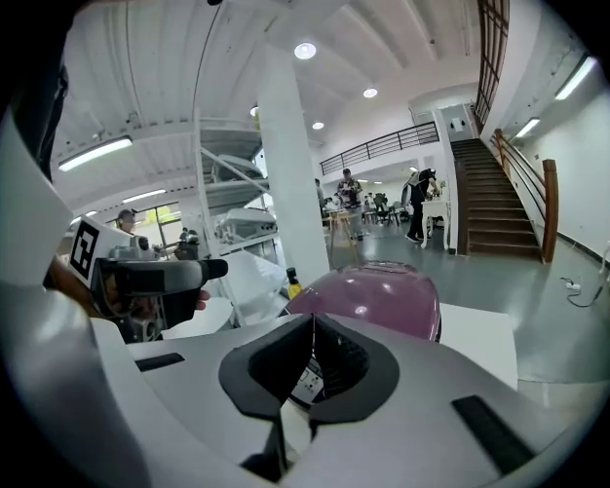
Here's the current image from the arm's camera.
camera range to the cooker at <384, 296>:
0.21m
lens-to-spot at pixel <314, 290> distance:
0.29m
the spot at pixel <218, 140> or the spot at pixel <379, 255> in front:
the spot at pixel <218, 140>
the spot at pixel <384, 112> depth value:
4.44m
